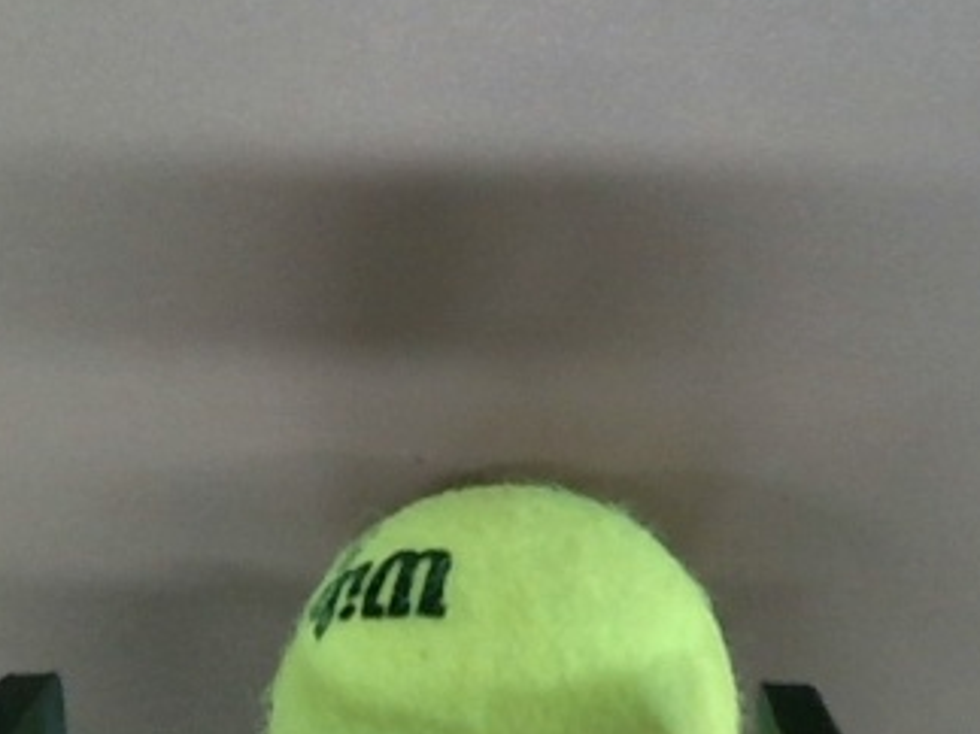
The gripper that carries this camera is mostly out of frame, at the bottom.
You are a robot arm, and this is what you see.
Compared with the jaws, is the tennis ball on the left or the right? Tell me briefly.
Answer:
right
depth of the tennis ball
[inches] Round it. Tell me briefly.
Answer:
6 inches from the camera.
